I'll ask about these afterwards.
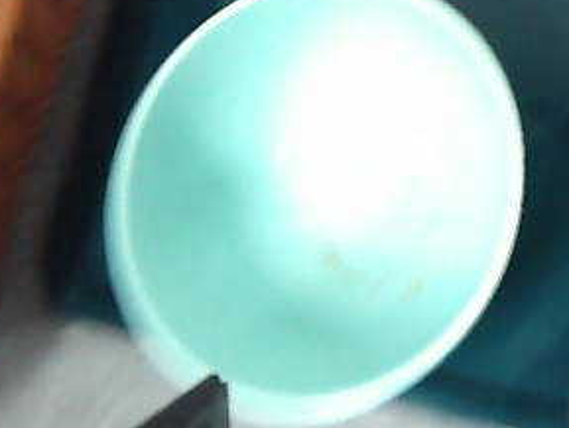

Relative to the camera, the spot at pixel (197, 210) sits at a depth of 0.28m.
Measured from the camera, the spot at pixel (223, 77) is 0.28m away.
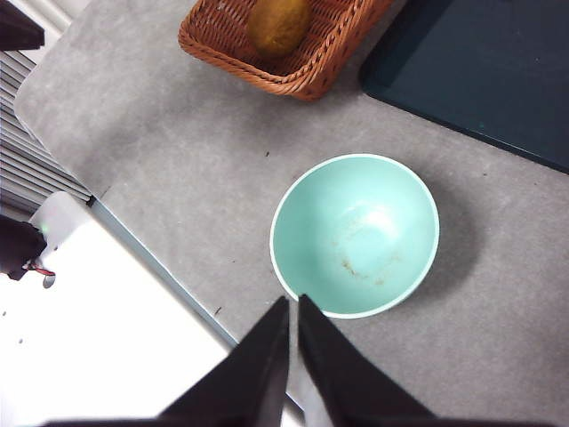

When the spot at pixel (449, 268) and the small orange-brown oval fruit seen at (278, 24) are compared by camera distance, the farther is the small orange-brown oval fruit seen at (278, 24).
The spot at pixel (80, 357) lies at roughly 0.40m from the camera.
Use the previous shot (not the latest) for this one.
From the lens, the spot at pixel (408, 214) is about 0.28m away.
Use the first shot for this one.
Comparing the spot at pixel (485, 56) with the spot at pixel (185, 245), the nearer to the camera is the spot at pixel (485, 56).
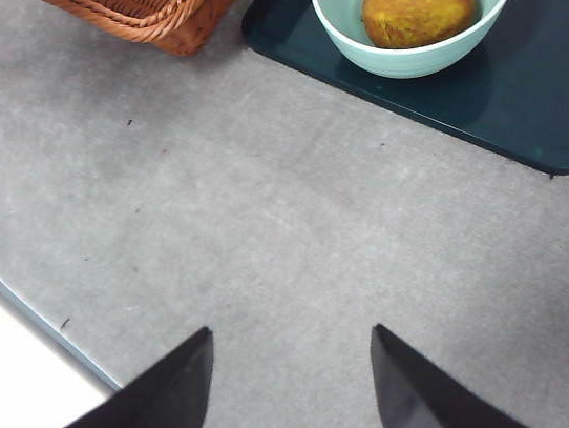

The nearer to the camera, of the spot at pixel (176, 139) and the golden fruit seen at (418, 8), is the golden fruit seen at (418, 8).
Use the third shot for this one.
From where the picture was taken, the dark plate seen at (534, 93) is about 0.30m away.
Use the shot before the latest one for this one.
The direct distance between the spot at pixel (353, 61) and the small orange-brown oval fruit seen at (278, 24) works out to 0.08m.
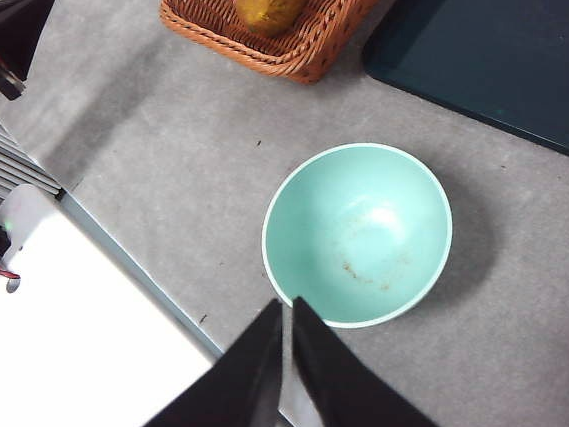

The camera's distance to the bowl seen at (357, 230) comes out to 0.34m.
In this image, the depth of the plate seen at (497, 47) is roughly 0.34m.
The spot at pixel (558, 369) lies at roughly 0.26m from the camera.
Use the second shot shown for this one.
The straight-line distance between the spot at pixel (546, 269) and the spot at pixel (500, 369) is 0.07m.
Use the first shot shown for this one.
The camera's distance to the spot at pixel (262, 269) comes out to 0.29m.
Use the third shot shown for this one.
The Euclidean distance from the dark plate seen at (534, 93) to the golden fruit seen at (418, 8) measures 0.09m.
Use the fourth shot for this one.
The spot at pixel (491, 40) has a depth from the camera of 0.34m.
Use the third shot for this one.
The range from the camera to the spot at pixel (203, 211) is 0.33m.
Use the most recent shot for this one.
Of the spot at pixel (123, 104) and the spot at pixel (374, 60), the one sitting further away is the spot at pixel (123, 104).
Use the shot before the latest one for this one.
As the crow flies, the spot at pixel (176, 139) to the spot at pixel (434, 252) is 0.20m.
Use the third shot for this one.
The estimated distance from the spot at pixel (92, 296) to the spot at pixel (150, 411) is 0.27m.
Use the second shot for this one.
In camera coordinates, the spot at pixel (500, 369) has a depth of 0.26m.
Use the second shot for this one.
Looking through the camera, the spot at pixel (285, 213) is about 0.31m away.
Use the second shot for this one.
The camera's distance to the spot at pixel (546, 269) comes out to 0.27m.
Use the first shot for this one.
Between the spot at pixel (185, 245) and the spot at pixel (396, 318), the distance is 0.07m.
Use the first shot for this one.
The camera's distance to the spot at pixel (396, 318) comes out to 0.27m.
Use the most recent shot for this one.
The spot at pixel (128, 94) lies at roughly 0.49m from the camera.
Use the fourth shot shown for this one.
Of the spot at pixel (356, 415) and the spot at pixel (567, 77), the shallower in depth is the spot at pixel (356, 415).
